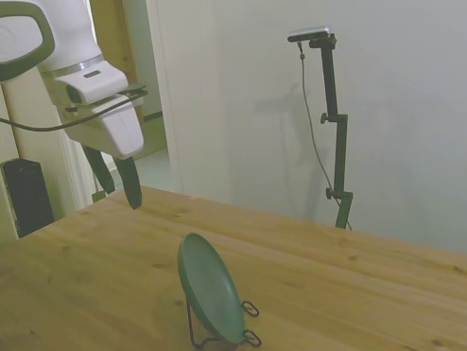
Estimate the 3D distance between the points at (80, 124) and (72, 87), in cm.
9.3
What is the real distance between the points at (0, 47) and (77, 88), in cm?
9.2
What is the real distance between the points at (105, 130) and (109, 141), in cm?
1.6
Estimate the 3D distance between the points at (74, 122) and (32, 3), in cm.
18.8
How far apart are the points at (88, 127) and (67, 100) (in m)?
0.055
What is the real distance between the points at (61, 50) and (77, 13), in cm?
5.0
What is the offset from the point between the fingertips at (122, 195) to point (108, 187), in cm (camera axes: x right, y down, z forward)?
-2.8, -0.9, 2.7
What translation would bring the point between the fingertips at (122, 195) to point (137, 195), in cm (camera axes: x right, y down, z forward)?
3.0, -0.6, -4.2
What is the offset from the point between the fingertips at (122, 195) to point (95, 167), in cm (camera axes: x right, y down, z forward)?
-4.4, -4.3, 0.8
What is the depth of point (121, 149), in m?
0.463
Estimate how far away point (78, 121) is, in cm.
54.2
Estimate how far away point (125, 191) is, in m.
0.538
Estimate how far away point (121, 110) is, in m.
0.460
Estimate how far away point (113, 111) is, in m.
0.455
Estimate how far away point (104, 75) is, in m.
0.470
